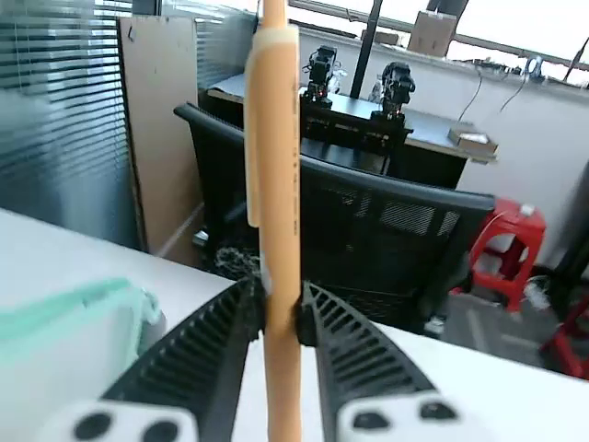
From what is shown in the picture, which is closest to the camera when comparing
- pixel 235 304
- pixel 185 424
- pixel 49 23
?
pixel 185 424

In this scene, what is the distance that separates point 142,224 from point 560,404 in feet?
3.369

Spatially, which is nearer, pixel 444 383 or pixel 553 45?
pixel 444 383

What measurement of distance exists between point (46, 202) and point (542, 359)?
1.658m

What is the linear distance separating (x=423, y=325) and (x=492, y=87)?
131.2cm

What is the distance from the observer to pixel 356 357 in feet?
0.315

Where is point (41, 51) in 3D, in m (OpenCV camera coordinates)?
(-0.538, -0.350, 0.854)

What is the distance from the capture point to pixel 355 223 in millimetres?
597

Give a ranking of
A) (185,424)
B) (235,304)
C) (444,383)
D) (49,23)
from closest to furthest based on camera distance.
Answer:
(185,424) → (235,304) → (444,383) → (49,23)

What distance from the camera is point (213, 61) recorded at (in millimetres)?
1461

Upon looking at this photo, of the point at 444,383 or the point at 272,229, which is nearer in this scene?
the point at 272,229

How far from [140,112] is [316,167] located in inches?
27.60

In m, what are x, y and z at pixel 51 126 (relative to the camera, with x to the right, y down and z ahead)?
(-0.560, -0.210, 0.925)

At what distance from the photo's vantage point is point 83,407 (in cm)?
7.6

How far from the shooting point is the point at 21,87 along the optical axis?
829 millimetres

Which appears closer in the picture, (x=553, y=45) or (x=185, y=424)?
(x=185, y=424)

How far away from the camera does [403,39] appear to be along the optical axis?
167.7 cm

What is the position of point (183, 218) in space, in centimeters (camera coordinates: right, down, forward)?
(-39.4, -0.8, 136.9)

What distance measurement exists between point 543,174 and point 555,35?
537 millimetres

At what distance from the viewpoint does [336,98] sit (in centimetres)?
128.8

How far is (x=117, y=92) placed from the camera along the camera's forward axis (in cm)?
109.6

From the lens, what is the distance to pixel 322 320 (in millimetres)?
113

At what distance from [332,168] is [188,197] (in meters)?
0.944
